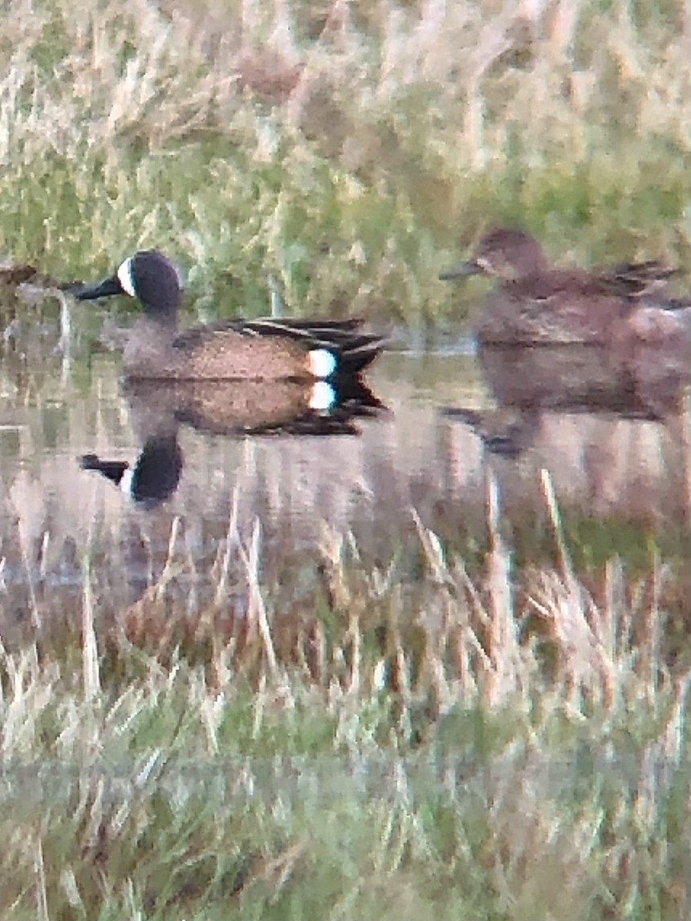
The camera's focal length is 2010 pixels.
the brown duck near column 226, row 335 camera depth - 229.6 centimeters
